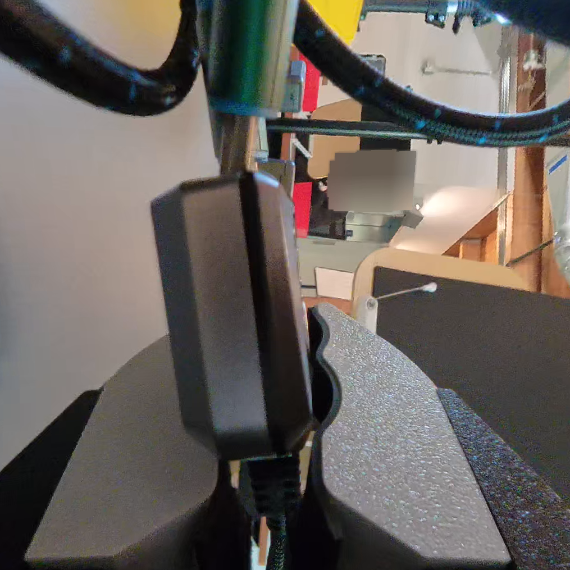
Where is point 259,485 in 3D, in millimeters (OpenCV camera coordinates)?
(-5, 38, 81)

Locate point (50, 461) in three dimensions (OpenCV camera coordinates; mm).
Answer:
(-40, 31, 73)

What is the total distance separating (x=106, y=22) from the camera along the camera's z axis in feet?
0.57

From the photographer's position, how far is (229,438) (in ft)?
0.19

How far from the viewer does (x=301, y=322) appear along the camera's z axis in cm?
6.6

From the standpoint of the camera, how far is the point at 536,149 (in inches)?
203.93

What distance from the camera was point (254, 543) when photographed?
107 mm

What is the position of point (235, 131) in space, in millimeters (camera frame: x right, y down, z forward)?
(-7, -21, 67)

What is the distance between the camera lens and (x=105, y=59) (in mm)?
65

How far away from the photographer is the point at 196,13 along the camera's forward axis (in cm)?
8.7

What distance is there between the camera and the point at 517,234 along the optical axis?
5059mm

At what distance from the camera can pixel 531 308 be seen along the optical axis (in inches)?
22.91

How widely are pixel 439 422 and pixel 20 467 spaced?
7.5 centimetres
